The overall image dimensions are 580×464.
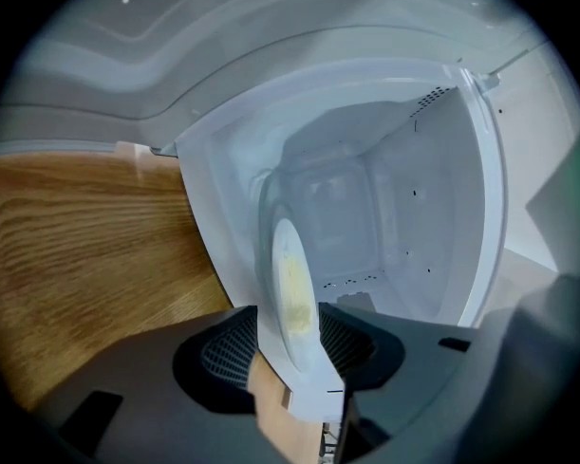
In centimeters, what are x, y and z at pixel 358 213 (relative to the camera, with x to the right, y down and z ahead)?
(16.9, -4.7, 33.5)

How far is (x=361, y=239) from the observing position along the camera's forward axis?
0.35 metres

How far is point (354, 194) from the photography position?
326 mm

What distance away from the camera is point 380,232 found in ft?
1.05

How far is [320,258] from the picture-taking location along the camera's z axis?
0.38 metres

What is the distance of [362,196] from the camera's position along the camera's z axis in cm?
32.4

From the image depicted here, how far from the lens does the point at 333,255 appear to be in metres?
0.37

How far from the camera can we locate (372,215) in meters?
0.33

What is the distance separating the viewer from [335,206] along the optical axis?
34.0 centimetres

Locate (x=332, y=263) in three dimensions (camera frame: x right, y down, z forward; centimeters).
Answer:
(11.6, 8.5, 37.6)

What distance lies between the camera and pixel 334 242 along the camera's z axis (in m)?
0.36
